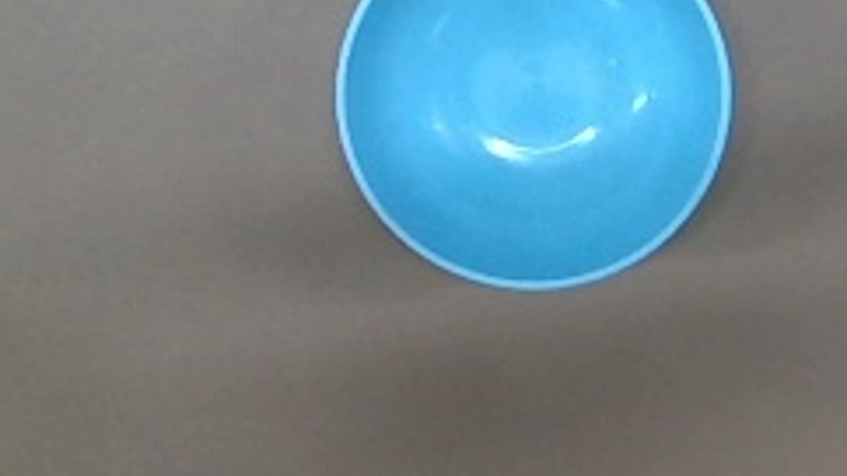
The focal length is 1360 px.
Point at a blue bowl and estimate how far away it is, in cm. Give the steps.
Location: (537, 96)
Edges: (337, 96), (729, 96)
Span in pixels = 729 - 337 = 392 px
Actual span ~ 13.4 cm
Distance = focal length * actual span / span in pixels = 1360 * 13.4 / 392 = 46.5 cm
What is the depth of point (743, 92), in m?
0.518
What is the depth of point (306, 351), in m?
0.533
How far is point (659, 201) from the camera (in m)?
0.476
